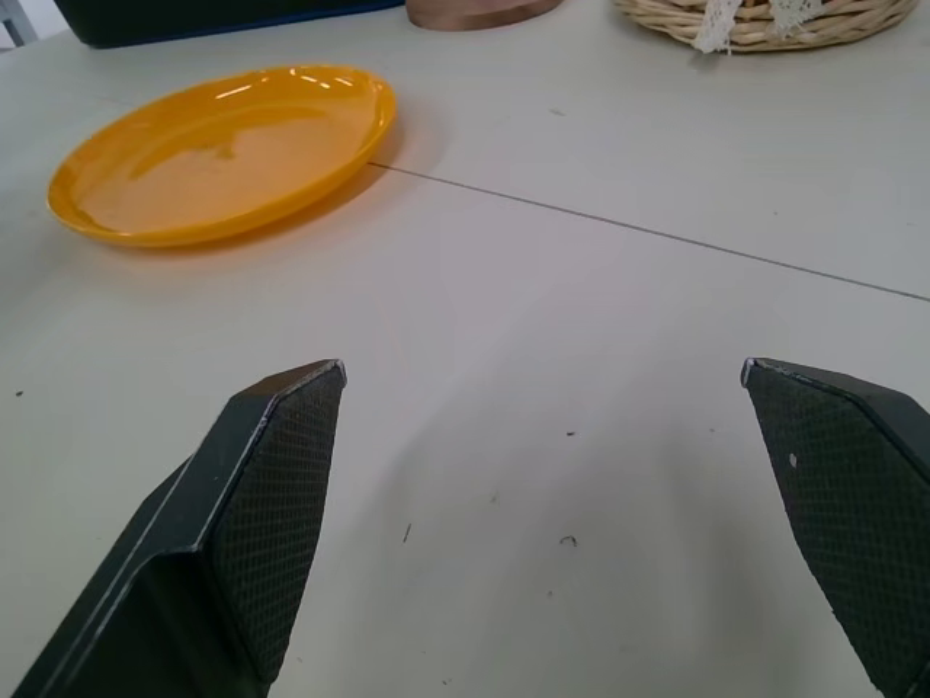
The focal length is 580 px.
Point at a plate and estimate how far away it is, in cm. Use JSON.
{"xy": [224, 156], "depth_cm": 34.1}
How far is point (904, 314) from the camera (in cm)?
18.5
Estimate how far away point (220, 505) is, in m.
0.061
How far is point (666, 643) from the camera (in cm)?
12.2
